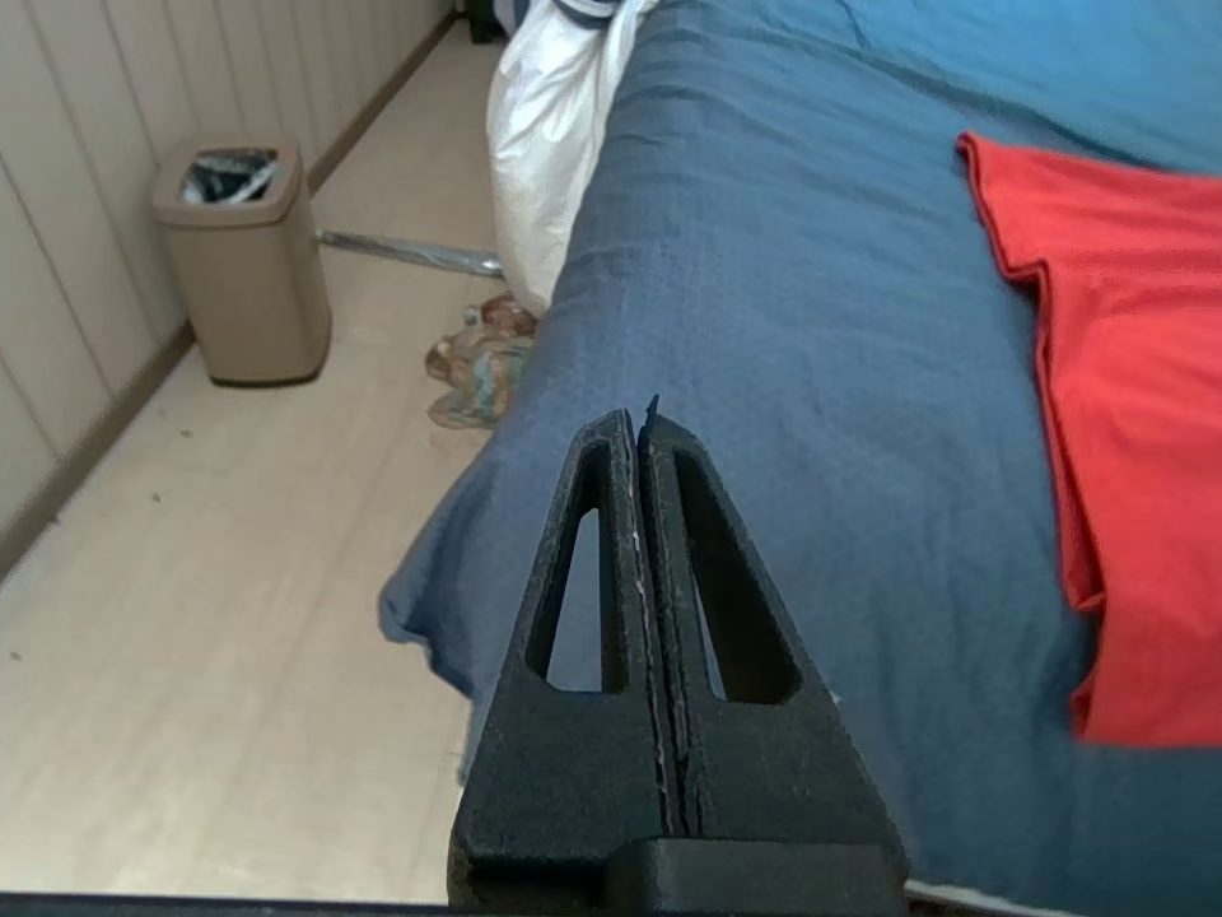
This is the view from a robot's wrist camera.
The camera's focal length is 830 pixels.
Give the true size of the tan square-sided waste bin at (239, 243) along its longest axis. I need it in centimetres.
About 33 centimetres, I think.
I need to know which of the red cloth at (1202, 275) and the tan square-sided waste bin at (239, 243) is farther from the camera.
The more distant is the tan square-sided waste bin.
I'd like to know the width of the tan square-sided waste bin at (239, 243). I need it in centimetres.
Maybe 17 centimetres.
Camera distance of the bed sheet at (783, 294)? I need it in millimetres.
Estimated at 397 millimetres.
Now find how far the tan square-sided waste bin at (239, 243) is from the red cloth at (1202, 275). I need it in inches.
37 inches or so.
